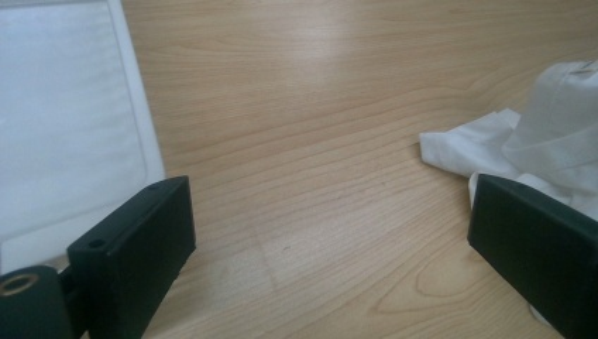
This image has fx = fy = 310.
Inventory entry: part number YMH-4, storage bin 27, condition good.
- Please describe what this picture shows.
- The picture shows a view between two dark gripper fingers of a light wood-grain surface, with a flat white rimmed object on the left and crumpled white material on the right.
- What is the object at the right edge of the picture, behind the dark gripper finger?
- It is a crumpled piece of white fabric.
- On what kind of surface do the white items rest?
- The white items rest on a light brown surface with a wood-grain pattern.
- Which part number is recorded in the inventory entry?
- YMH-4
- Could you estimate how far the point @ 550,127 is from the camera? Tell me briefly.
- I'd estimate 181 mm.
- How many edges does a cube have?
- A cube has twelve edges.
